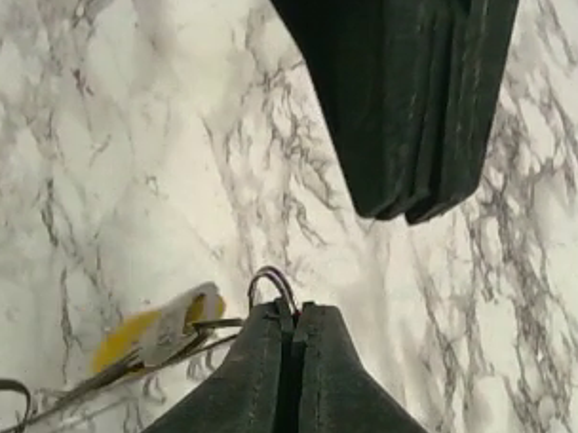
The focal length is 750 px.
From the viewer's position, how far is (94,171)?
340 millimetres

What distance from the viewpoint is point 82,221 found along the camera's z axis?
12.88 inches

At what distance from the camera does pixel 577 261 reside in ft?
1.847

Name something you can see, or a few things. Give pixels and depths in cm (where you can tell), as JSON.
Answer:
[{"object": "keyring", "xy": [270, 282]}, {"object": "flat brass-and-silver key", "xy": [154, 331], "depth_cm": 31.6}]

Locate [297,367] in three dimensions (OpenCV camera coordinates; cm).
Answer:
(0.1, 2.2, 10.7)

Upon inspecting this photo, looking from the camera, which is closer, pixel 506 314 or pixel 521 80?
pixel 506 314

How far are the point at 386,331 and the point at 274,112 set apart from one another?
5.42 inches

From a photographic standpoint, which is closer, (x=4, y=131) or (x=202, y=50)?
(x=4, y=131)

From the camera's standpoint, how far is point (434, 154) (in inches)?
4.21

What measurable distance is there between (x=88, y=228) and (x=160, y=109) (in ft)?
0.259

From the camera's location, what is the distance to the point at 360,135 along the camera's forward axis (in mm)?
106

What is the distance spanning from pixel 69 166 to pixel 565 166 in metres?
0.424

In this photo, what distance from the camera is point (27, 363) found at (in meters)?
0.291

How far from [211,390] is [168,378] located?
0.769 ft

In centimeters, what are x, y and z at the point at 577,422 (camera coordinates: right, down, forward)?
(19.3, 13.9, 48.6)

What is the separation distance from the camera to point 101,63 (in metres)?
0.364

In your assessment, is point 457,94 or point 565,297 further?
point 565,297

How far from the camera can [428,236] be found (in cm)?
46.5
